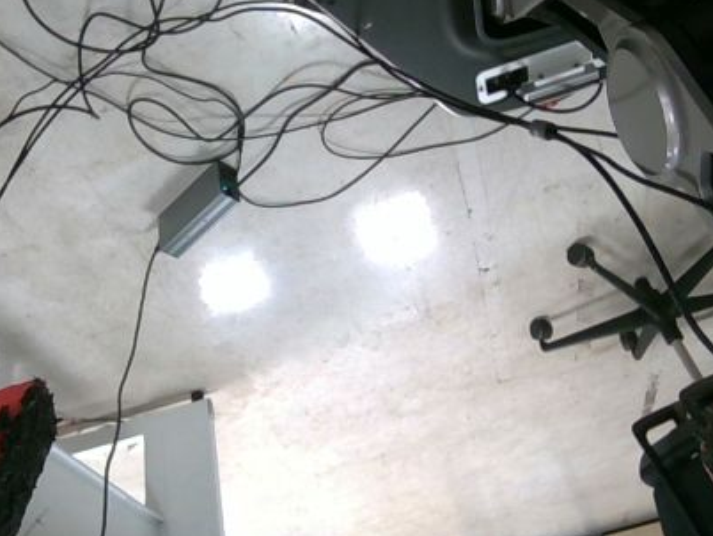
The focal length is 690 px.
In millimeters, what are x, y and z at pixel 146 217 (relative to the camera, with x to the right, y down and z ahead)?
(-452, -109, 1458)

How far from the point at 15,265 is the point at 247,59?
72.3 centimetres

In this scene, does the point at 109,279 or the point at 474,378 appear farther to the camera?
the point at 474,378

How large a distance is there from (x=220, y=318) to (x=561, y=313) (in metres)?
1.048

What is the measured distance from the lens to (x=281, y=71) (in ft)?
4.118

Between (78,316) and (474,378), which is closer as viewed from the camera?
(78,316)

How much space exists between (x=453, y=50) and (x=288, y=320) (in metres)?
1.099

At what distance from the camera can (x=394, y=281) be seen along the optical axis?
184.2 centimetres

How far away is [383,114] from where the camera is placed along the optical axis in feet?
4.555

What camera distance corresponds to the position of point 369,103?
4.457ft

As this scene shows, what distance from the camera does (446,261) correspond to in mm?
1826

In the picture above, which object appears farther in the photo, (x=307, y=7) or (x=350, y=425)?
(x=350, y=425)

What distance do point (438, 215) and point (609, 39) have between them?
3.598ft

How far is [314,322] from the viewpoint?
1904mm

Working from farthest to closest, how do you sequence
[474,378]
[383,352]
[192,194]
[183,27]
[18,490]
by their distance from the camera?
[474,378] → [383,352] → [192,194] → [183,27] → [18,490]

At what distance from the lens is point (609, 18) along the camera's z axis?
1.877 ft

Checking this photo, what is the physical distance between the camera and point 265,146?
1.386 m

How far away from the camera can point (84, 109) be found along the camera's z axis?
1.194 meters

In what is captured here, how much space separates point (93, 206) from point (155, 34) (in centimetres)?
45.0

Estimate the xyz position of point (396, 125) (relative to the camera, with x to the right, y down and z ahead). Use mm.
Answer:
(80, -293, 1417)

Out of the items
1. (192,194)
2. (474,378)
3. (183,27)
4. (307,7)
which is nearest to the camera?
(307,7)

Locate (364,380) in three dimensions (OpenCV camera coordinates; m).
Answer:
(0.023, 0.359, 2.225)

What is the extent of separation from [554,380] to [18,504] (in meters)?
2.595
